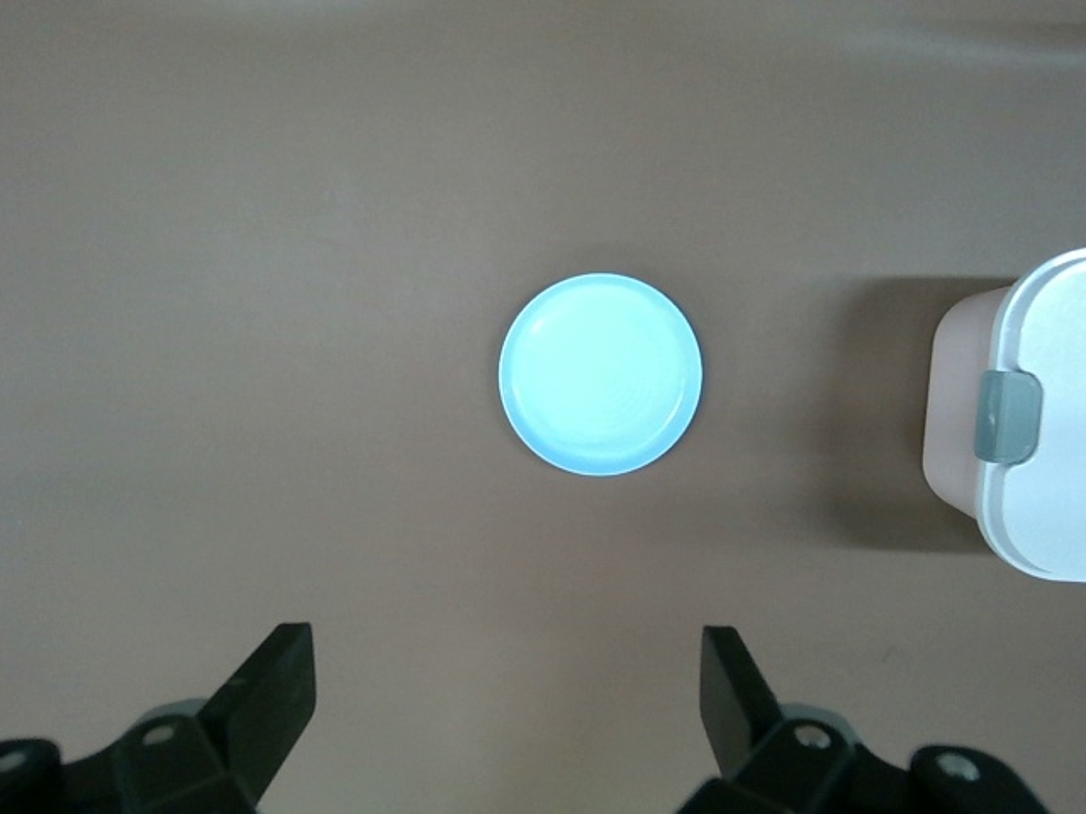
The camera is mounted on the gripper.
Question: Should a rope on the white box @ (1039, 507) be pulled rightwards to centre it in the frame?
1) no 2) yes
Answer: 1) no

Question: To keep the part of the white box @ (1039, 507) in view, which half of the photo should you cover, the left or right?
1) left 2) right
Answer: 1) left

